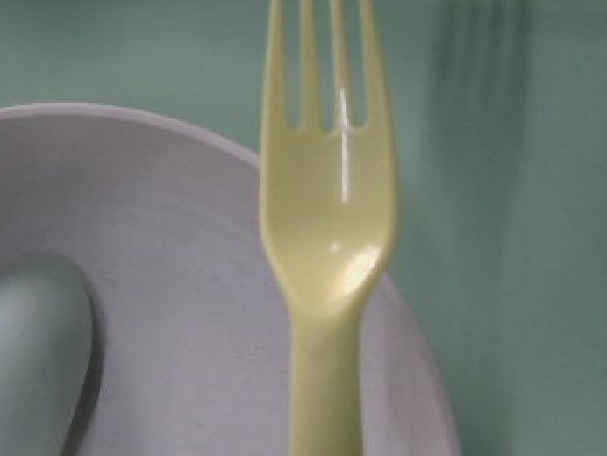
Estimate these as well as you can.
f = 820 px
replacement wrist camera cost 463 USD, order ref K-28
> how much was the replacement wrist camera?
463 USD
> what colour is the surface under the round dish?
dull green
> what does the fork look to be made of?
shiny plastic
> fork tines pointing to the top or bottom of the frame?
top
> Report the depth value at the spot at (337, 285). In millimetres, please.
approx. 159 millimeters
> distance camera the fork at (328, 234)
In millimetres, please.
approx. 163 millimeters
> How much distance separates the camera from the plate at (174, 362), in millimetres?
approx. 219 millimeters
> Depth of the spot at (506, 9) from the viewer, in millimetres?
approx. 223 millimeters
